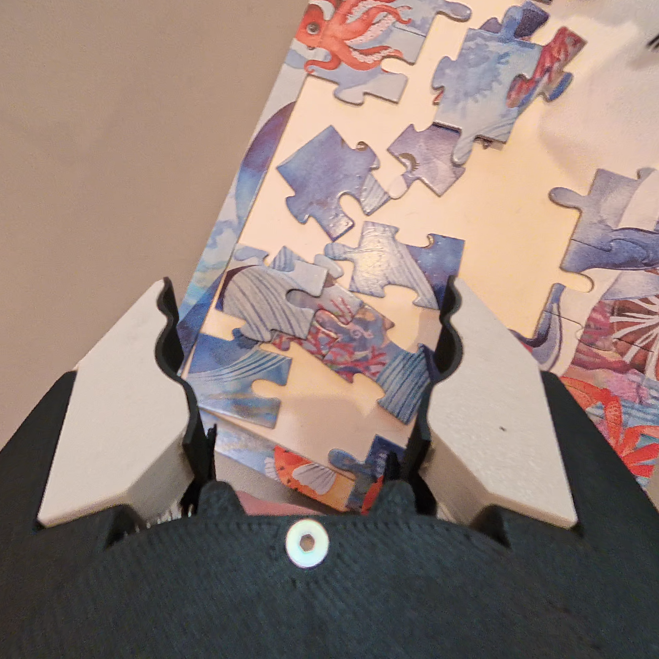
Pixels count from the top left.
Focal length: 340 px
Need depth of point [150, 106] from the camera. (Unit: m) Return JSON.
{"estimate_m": 0.161}
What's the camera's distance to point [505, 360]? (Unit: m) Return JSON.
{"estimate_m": 0.091}
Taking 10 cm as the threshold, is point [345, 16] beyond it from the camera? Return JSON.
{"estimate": true}
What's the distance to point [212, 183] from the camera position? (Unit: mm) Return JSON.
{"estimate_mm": 160}
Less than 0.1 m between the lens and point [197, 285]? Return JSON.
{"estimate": false}
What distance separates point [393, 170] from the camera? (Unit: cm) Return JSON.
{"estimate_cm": 15.9}
